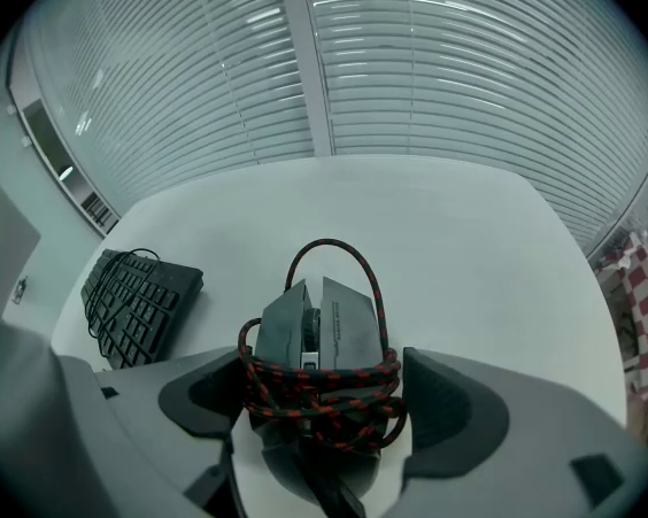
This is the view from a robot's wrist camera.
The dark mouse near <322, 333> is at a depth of 97 millimeters.
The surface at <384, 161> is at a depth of 290 millimeters.
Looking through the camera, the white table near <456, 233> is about 181 millimeters away.
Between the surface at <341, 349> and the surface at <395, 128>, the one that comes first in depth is the surface at <341, 349>.
